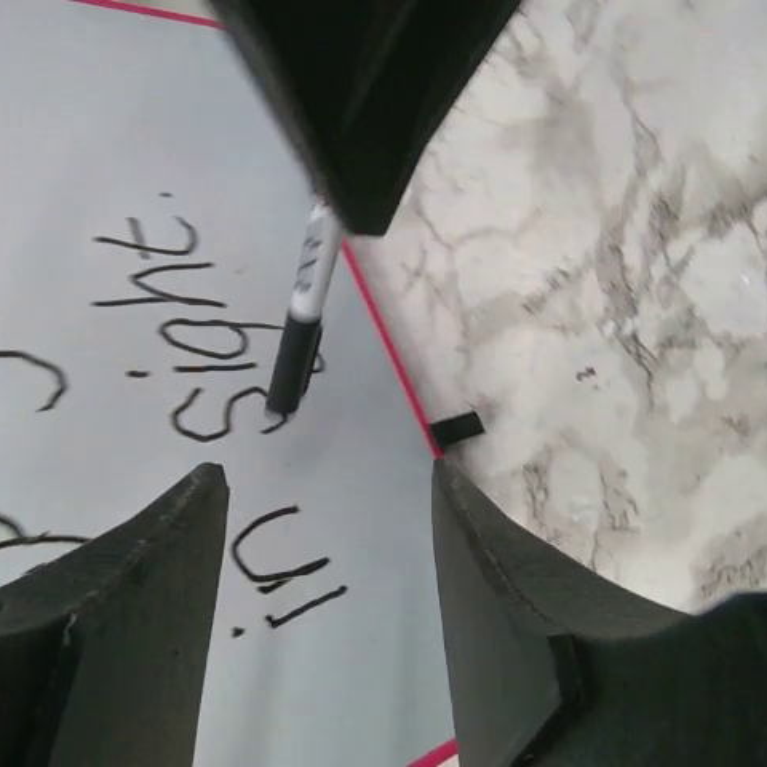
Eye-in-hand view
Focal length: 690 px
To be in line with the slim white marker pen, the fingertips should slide 11 millimetres left.
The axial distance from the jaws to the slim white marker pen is 69 millimetres.
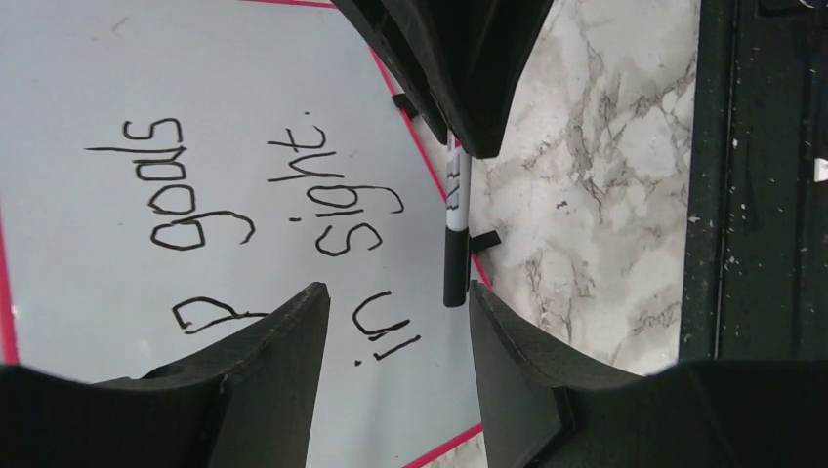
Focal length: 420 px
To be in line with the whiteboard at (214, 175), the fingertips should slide 135 millimetres left.
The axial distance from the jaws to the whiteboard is 145 millimetres.
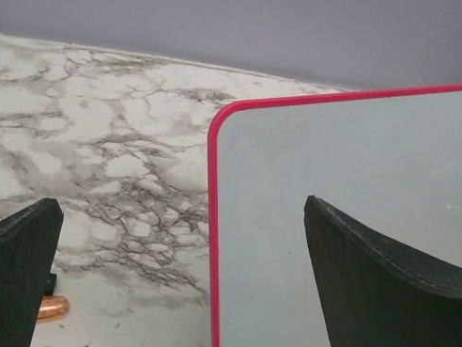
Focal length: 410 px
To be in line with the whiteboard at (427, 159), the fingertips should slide 212 millimetres right.
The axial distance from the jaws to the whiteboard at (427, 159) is 147 millimetres.
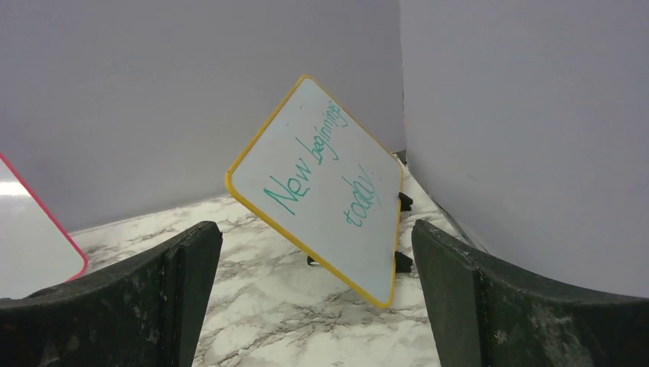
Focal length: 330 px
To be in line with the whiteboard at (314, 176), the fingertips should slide 12 millimetres left.
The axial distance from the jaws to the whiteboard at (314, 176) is 237 millimetres.
